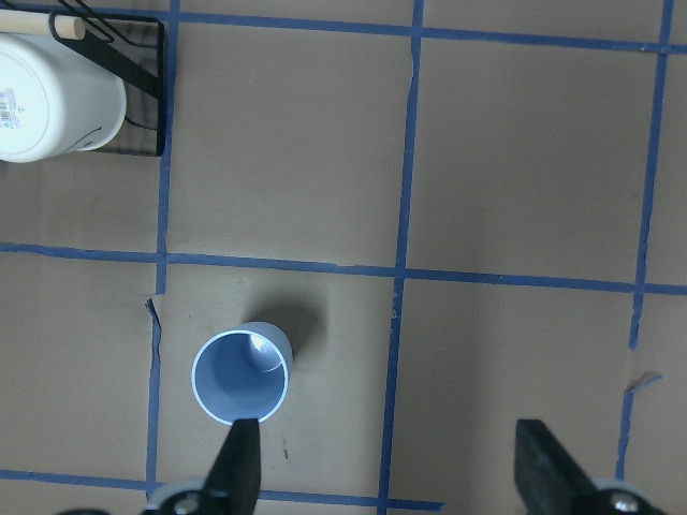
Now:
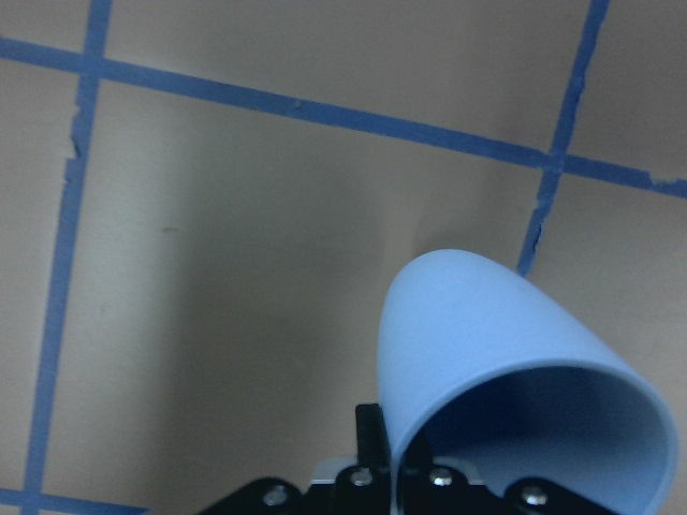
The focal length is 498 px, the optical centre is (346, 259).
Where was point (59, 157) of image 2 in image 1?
[386, 317]
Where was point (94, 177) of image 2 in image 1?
[404, 325]
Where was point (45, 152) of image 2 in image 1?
[380, 316]
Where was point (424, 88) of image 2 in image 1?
[562, 260]
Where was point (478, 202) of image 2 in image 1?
[599, 313]
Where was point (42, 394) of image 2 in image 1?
[381, 440]
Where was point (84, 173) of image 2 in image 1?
[398, 323]
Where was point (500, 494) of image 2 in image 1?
on the gripper
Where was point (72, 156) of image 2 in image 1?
[393, 316]
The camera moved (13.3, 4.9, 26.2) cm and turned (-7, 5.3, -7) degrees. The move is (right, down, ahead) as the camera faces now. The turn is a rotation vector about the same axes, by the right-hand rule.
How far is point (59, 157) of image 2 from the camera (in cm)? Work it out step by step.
In image 1: (386, 317)
Lens distortion: small
Without the rotation = (386, 317) rotated by (7, -5.3, 7) degrees = (336, 258)
Shift in x = 336 - 59 = 277 px
Pixels from centre = 336 - 346 = -10 px
Depth = (focal length * move right - pixels from centre * move ahead) / shift = (498 * 13.3 - (-10) * 26.2) / 277 = (6623.4 - (-262)) / 277 = 6885.4 / 277 = 24.9 cm
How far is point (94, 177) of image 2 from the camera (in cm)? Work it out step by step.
In image 1: (404, 325)
Lens distortion: small
Without the rotation = (404, 325) rotated by (7, -5.3, 7) degrees = (353, 267)
Shift in x = 353 - 94 = 259 px
Pixels from centre = 353 - 346 = 7 px
Depth = (focal length * move right - pixels from centre * move ahead) / shift = (498 * 13.3 - 7 * 26.2) / 259 = (6623.4 - 183.4) / 259 = 6440 / 259 = 24.9 cm
